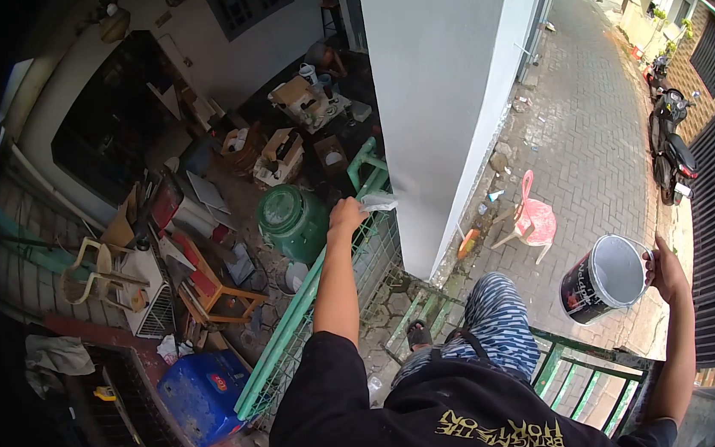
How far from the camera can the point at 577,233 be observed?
2.028m

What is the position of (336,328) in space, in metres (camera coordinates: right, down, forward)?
(-0.040, 0.185, 0.442)

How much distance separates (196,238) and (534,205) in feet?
9.747

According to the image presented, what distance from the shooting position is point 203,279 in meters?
1.776

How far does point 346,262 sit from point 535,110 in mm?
3778

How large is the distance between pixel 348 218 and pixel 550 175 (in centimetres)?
291.5

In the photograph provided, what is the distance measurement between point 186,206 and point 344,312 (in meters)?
2.265

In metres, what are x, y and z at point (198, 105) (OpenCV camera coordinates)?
(-1.916, -1.352, 2.451)

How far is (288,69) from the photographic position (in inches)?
114.06

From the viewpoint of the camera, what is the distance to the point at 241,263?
2592mm

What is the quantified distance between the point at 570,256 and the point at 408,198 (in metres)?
2.285

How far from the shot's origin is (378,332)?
2.170m

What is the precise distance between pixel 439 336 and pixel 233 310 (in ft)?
6.579

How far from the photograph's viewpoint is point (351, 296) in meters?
0.499

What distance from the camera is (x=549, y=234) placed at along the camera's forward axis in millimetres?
1743

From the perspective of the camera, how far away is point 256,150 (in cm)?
225.7

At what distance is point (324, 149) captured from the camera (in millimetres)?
2744

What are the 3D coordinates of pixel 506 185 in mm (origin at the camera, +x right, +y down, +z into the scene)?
(1553, -399, 2430)
